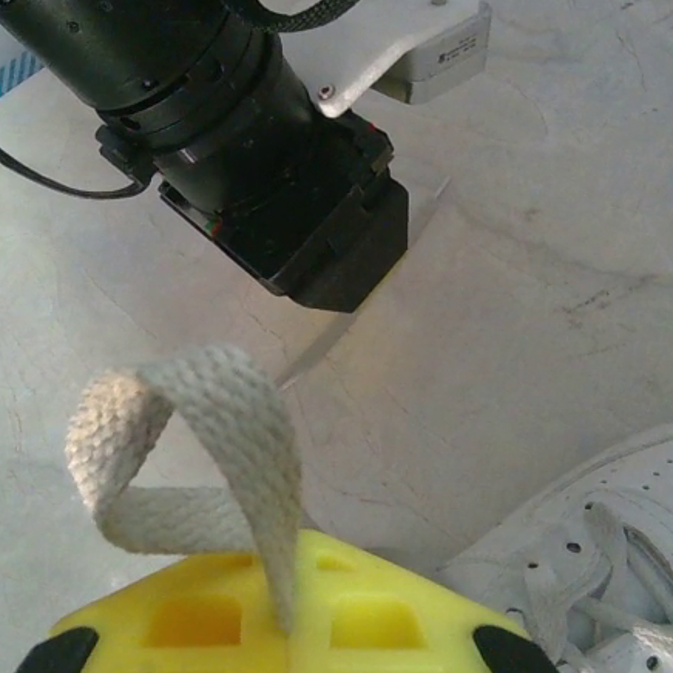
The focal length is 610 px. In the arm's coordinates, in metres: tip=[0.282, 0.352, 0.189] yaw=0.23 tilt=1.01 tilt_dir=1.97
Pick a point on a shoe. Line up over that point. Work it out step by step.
Shoe: pixel (633, 568)
Spot straight below the gripper: (285, 564)
Error right in the picture ≈ 0.073 m
Error up in the picture ≈ 0.012 m
Picture right, in the arm's axes = (cos(yaw), sin(yaw)) = (cos(0.23), sin(0.23)) = (0.974, 0.228)
Picture up, in the arm's axes = (-sin(yaw), cos(yaw)) = (-0.228, 0.974)
Move = error right * picture right + error up * picture up = 0.073 * (0.974, 0.228) + 0.012 * (-0.228, 0.974) = (0.068, 0.028) m
New position = tip + move = (0.282, 0.352) + (0.068, 0.028) = (0.350, 0.380) m
Distance to move = sqrt(0.068^2 + 0.028^2) = 0.074 m
Lined up before the move (within 0.02 m)? 0.074 >= 0.02, so no
